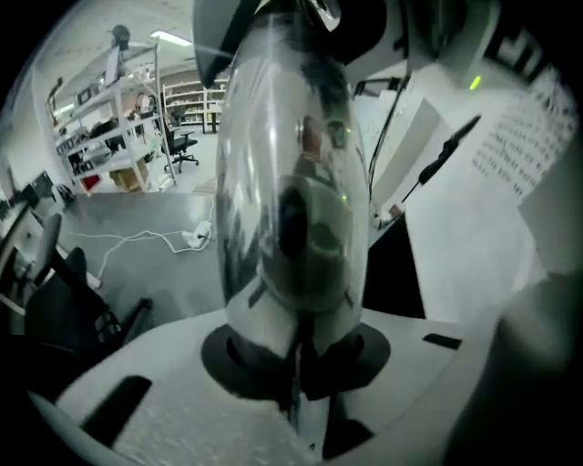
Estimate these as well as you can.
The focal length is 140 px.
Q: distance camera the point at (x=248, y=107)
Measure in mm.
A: ~121 millimeters.
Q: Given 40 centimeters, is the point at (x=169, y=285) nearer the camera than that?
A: No.
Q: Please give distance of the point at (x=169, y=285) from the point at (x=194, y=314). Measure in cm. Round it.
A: ~25 centimeters.
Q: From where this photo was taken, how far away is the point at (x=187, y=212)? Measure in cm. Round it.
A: ~102 centimeters.
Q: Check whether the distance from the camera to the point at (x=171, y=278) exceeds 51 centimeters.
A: Yes.
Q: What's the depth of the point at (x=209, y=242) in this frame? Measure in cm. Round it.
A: ~90 centimeters.
